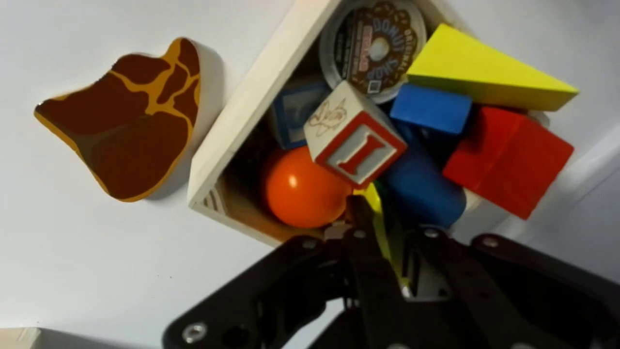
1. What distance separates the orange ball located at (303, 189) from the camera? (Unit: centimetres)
16.9 cm
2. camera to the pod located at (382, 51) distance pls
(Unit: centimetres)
15.5 cm
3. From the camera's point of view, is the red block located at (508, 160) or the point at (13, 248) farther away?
the point at (13, 248)
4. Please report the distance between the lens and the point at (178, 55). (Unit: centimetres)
17.1 cm
